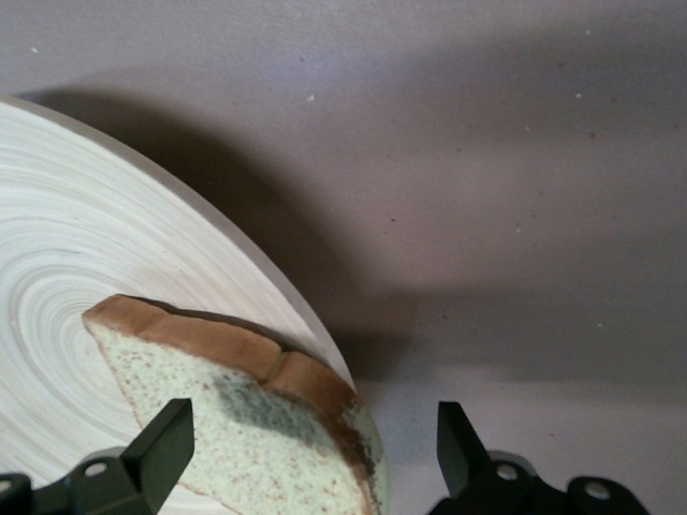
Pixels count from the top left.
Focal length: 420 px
Input: Sorting detections by x descending, would the round light-wood plate @ (99, 224) come before or after an object sitting exactly at the image centre?
Output: after
Input: Would the part of the round light-wood plate @ (99, 224) survive a crop that discards the right half of the image?
Output: yes
